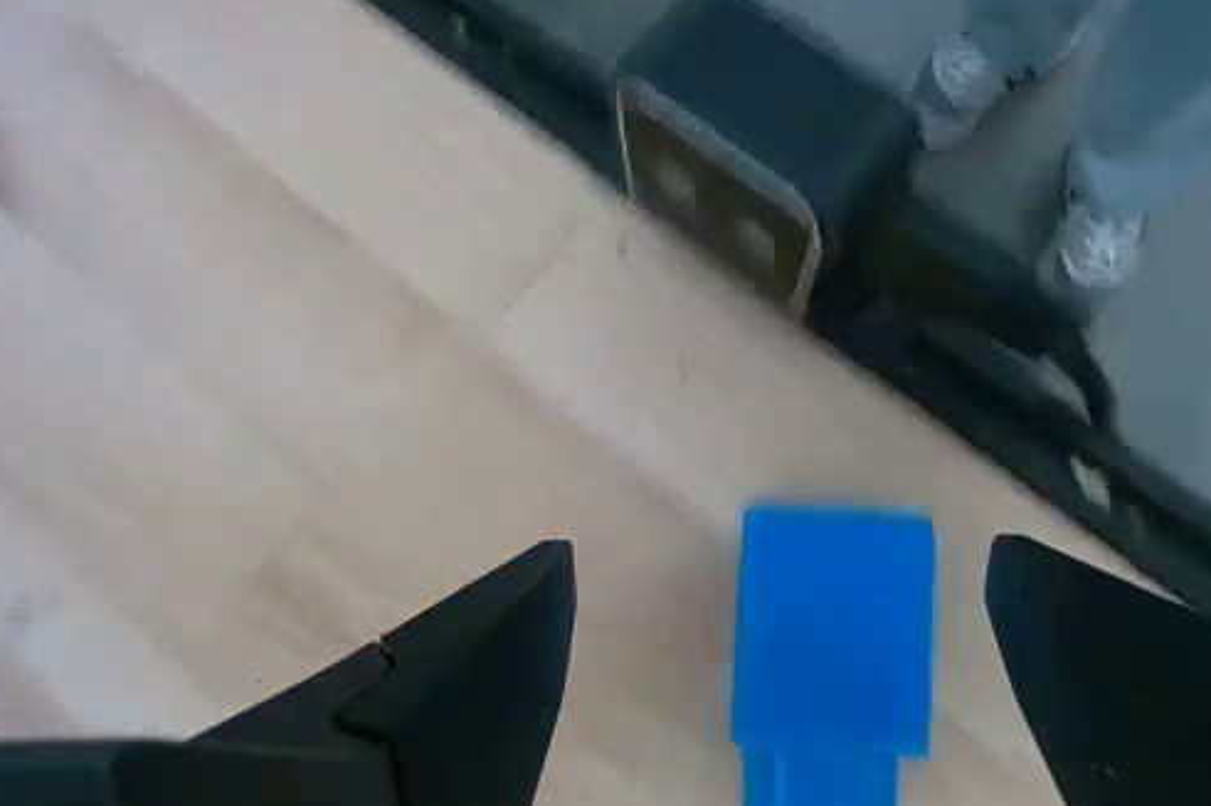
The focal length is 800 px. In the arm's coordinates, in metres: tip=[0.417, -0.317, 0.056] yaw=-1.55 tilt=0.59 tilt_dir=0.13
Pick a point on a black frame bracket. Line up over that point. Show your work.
Black frame bracket: pixel (746, 173)
Where the gripper would land: (774, 572)
Error right in the image ≈ -0.004 m
Error up in the image ≈ 0.062 m
Image right, in the arm's axes = (cos(yaw), sin(yaw)) = (cos(-1.55), sin(-1.55)) = (0.021, -1.000)
Image up, in the arm's axes = (-sin(yaw), cos(yaw)) = (1.000, 0.021)
Move = error right · image right + error up · image up = -0.004 · (0.021, -1.000) + 0.062 · (1.000, 0.021) = (0.062, 0.005) m
Goal = tip + move = (0.417, -0.317) + (0.062, 0.005) = (0.479, -0.312) m
Length of the move = √(0.062² + 0.005²) = 0.062 m
Lined up before the move (within 0.02 m)? 0.062 ≥ 0.02, so no
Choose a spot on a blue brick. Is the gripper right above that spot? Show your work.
Blue brick: pixel (832, 664)
Where the gripper would land: (774, 572)
Error right in the image ≈ 0.009 m
Error up in the image ≈ -0.014 m
Image right, in the arm's axes = (cos(yaw), sin(yaw)) = (cos(-1.55), sin(-1.55)) = (0.021, -1.000)
Image up, in the arm's axes = (-sin(yaw), cos(yaw)) = (1.000, 0.021)
Move = error right · image right + error up · image up = 0.009 · (0.021, -1.000) + (-0.014) · (1.000, 0.021) = (-0.014, -0.009) m
Goal = tip + move = (0.417, -0.317) + (-0.014, -0.009) = (0.403, -0.326) m
Length of the move = √((-0.014)² + (-0.009)²) = 0.017 m
Lined up (within 0.02 m)? 0.017 < 0.02, so yes
